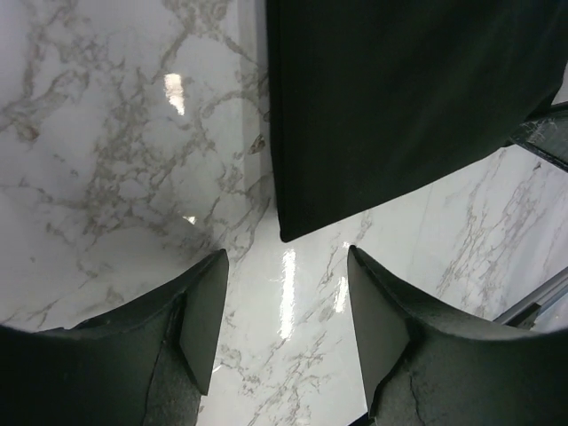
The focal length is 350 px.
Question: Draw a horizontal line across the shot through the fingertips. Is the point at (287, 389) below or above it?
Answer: The point at (287, 389) appears below the fingertips in the shot.

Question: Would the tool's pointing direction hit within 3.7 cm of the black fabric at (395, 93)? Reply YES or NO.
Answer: NO.

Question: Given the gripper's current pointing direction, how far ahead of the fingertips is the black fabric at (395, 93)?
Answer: Close to 2.5 in.

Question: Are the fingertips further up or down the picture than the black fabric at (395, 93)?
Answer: In the picture, the fingertips appear further down.

